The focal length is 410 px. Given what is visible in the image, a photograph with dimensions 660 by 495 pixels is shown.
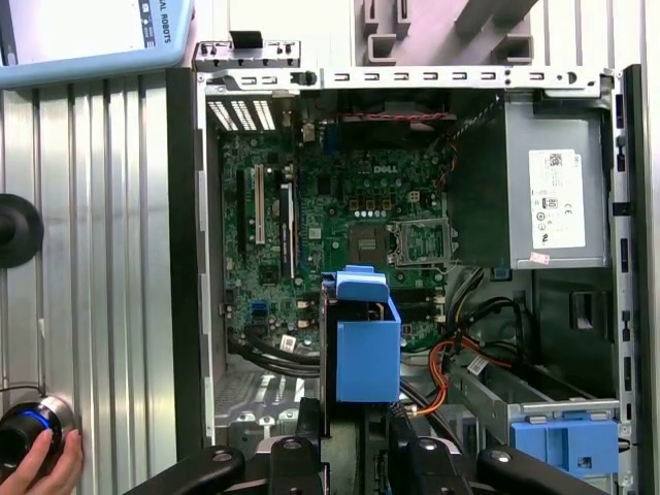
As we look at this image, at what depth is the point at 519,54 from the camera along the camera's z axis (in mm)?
448

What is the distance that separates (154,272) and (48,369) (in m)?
0.16

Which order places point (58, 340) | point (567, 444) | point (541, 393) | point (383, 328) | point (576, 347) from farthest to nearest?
point (58, 340), point (576, 347), point (541, 393), point (567, 444), point (383, 328)

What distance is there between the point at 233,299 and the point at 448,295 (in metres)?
0.24

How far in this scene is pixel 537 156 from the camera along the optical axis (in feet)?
1.05

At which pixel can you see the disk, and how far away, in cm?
(366,345), 12.9 cm

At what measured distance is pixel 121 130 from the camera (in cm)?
46.2

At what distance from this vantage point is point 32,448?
0.41 m

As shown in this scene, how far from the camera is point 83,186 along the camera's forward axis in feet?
1.51

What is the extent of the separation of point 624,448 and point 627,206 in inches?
7.35

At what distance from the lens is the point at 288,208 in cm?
38.5

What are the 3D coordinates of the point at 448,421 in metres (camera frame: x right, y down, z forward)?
(0.117, 0.167, 0.401)

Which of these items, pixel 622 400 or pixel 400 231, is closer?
pixel 622 400

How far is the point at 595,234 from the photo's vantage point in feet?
1.05

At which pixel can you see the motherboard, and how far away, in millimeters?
(330, 228), 453 millimeters

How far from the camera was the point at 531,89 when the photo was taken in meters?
0.31

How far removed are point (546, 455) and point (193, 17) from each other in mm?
545

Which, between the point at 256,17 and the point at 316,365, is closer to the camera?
the point at 316,365

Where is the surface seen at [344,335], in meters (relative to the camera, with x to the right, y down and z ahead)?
(0.005, 0.026, 0.129)
